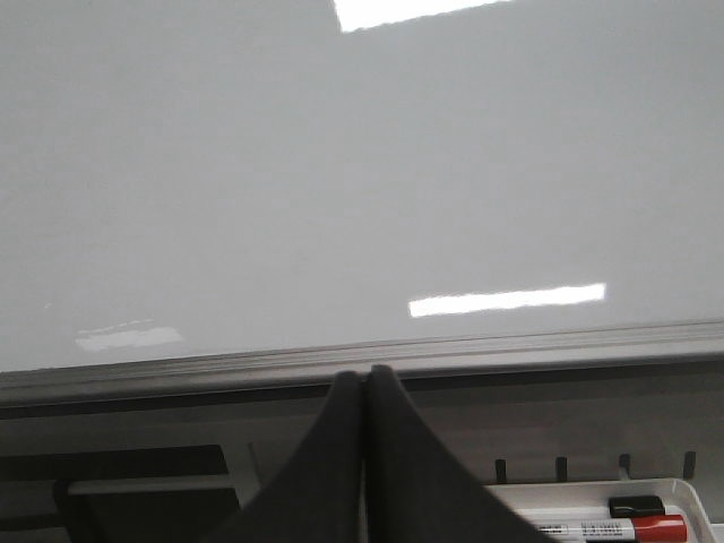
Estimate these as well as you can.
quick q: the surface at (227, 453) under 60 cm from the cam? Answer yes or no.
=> yes
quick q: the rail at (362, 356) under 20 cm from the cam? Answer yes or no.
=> no
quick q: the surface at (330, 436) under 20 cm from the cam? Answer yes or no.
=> yes
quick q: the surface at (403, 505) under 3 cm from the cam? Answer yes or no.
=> no
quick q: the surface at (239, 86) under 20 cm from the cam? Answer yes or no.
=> no
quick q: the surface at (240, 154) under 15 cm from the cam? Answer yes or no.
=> no
